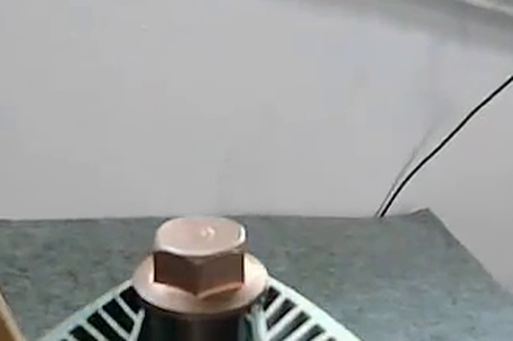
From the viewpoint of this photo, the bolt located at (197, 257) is 4 inches away.
